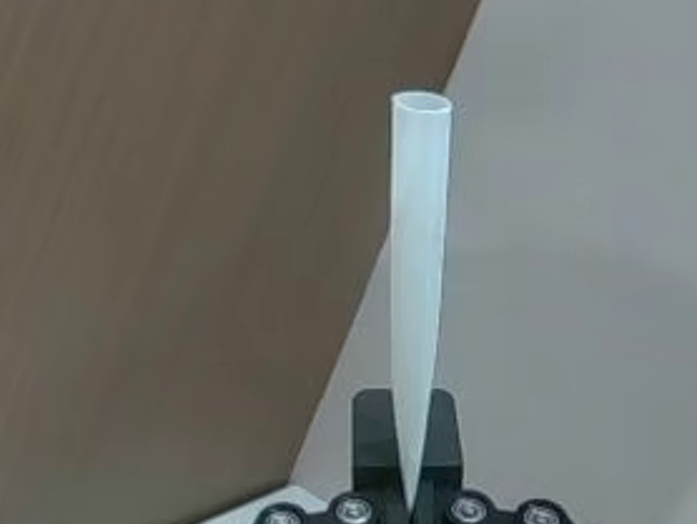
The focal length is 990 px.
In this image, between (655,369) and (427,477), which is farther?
(655,369)

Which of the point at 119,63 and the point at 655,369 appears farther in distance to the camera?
the point at 655,369

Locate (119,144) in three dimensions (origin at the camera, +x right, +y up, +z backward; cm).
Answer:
(-10.1, 5.2, -43.3)

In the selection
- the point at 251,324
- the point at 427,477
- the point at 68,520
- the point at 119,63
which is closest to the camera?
the point at 427,477

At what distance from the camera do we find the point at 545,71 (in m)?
0.614

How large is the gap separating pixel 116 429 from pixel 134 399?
0.061 ft

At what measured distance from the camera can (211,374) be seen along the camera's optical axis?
0.617 metres

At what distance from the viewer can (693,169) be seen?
56.4 cm

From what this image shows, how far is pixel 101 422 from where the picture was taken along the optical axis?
1.733ft

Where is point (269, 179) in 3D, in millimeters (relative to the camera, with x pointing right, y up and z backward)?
(-45, 48, -568)

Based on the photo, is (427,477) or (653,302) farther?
(653,302)

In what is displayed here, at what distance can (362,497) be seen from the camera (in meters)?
0.160

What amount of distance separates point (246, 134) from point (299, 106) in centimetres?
4.6

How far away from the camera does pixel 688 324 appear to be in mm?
578

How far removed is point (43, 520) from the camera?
0.523 metres

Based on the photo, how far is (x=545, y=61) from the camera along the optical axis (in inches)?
24.13

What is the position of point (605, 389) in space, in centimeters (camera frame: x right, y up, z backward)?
(16.0, -7.9, -61.8)

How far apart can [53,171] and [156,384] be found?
19.0 centimetres

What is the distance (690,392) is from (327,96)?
0.276 metres

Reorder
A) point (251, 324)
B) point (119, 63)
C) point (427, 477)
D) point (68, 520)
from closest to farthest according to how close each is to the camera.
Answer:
1. point (427, 477)
2. point (119, 63)
3. point (68, 520)
4. point (251, 324)

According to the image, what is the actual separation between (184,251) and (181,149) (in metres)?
0.067

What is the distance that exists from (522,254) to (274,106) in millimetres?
202

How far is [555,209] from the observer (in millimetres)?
623
